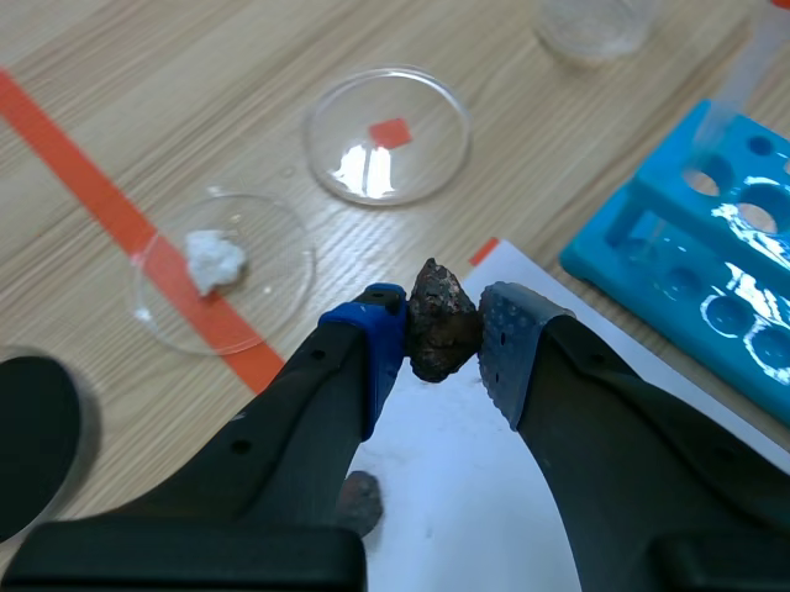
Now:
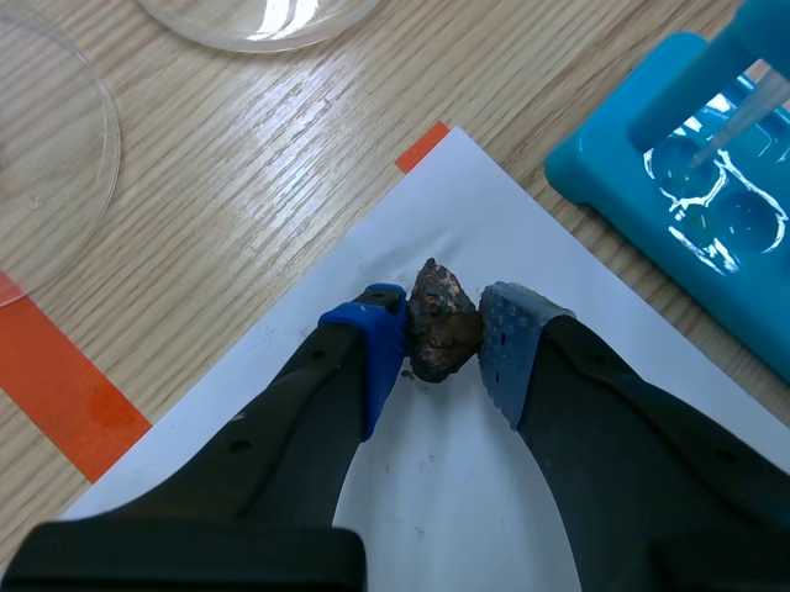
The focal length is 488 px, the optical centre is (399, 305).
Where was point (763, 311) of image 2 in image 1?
[700, 336]
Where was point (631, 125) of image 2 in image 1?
[606, 232]
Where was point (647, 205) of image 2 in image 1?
[621, 276]
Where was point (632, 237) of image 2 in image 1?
[615, 297]
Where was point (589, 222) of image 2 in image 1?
[589, 290]
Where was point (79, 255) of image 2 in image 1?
[292, 318]
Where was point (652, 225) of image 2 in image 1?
[625, 288]
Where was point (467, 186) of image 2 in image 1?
[512, 272]
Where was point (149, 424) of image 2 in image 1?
hidden
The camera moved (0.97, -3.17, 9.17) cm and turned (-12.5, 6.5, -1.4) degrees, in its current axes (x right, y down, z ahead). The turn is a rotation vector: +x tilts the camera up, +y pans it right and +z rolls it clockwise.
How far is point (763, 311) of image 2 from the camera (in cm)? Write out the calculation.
In image 1: (700, 336)
Lens distortion: small
Without the rotation = (700, 336) rotated by (12.5, -6.5, 1.4) degrees = (631, 237)
Disparity in x = 631 - 763 = -132 px
Pixels from centre = 631 - 399 = 232 px
Depth = (focal length × move right - pixels from centre × move ahead) / disparity = (488 × 0.97 - 232 × 9.17) / (-132) = (473.36 - 2127.44) / (-132) = -1654.08 / (-132) = 12.5 cm
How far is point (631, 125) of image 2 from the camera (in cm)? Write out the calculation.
In image 1: (606, 232)
Lens distortion: small
Without the rotation = (606, 232) rotated by (12.5, -6.5, 1.4) degrees = (556, 128)
Disparity in x = 556 - 631 = -75 px
Pixels from centre = 556 - 399 = 157 px
Depth = (focal length × move right - pixels from centre × move ahead) / disparity = (488 × 0.97 - 157 × 9.17) / (-75) = (473.36 - 1439.69) / (-75) = -966.33 / (-75) = 12.9 cm
